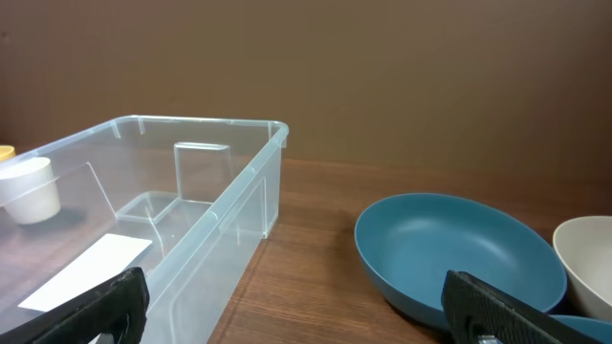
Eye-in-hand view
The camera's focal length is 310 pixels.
Query: Which direction and how far sideways to align the fingertips with the white bowl at x=583, y=234?
Result: 31.3 cm to the right.
Query: How deep is the white bowl at x=583, y=234 relative to the fingertips, in the gripper's pointing direction?
Result: About 21.4 cm.
Query: In 3D, how far are the fingertips from the blue bowl at x=427, y=234?
Result: About 34.9 cm.
